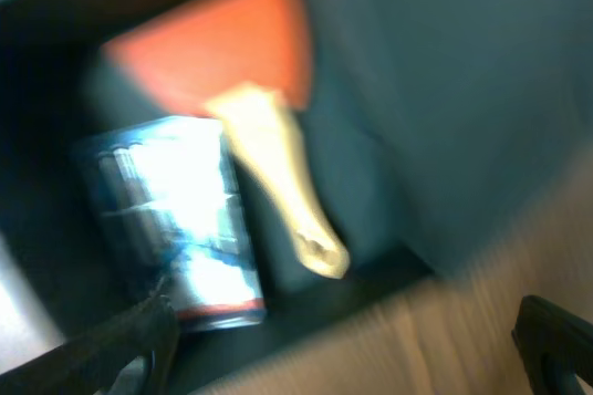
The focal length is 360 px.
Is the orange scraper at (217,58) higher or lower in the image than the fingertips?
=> Higher.
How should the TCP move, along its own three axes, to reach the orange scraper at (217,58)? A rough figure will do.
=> Left by 7 centimetres; up by 6 centimetres; forward by 15 centimetres.
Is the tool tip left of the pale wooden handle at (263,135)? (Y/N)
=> N.
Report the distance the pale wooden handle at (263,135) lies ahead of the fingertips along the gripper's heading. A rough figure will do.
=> 14 centimetres.
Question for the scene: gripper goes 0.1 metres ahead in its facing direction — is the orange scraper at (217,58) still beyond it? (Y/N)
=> Y.
